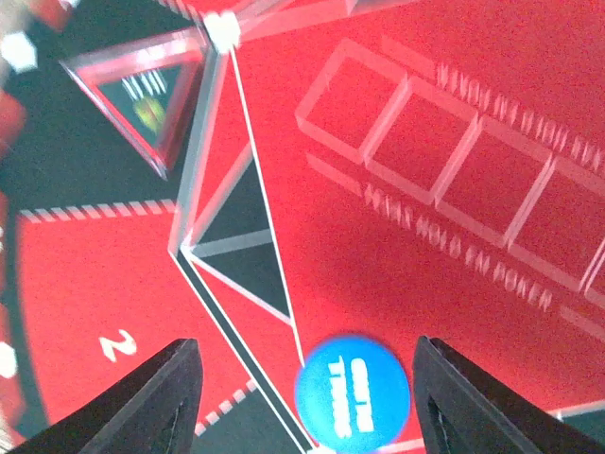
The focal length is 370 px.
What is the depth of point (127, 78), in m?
0.18
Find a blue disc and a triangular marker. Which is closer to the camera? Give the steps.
Blue disc: pixel (352, 392), depth ≈ 15.7 cm
Triangular marker: pixel (142, 82), depth ≈ 18.1 cm
Comparison: 15.7 < 18.1
Answer: blue disc
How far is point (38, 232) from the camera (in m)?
0.18
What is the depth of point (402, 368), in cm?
15.9
